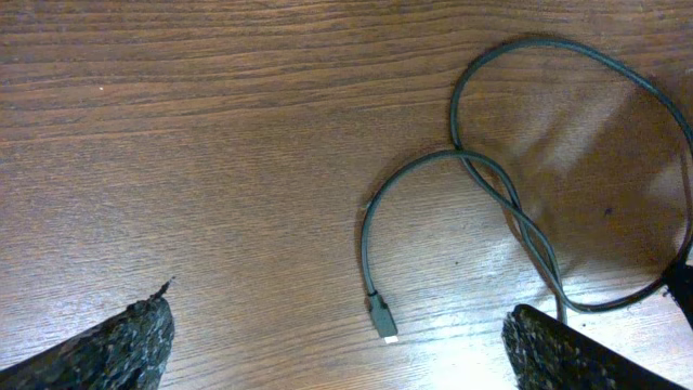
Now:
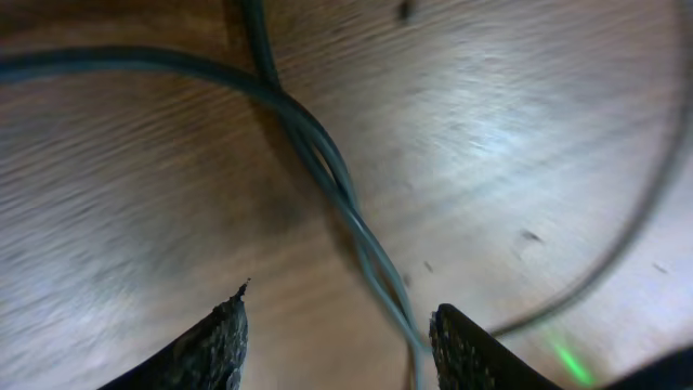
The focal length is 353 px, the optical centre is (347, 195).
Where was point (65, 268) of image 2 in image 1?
[463, 274]
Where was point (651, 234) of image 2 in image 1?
out of view
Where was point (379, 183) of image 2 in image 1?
[576, 273]
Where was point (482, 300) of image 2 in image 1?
hidden
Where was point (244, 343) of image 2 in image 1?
on the gripper
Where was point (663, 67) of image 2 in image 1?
out of view
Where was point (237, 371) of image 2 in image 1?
on the gripper
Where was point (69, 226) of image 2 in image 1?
[477, 258]
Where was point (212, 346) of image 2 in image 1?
on the gripper
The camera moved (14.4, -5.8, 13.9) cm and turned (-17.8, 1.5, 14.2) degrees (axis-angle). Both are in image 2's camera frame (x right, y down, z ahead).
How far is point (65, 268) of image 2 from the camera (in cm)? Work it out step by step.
In image 1: (463, 274)
Lens distortion: small
Without the rotation = (463, 274) rotated by (17.8, -1.5, -14.2) degrees = (454, 135)
Parallax in x = 454 − 65 = 389 px
Pixels from centre = 454 − 347 = 107 px
Depth = (focal length × move right − pixels from centre × move ahead) / parallax = (353 × 14.4 − 107 × 13.9) / 389 = (5083.2 − 1487.3) / 389 = 3595.9 / 389 = 9.2 cm
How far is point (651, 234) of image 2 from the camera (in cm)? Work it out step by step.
In image 1: out of view, so can't triangulate
Estimated depth ≈ 18.9 cm
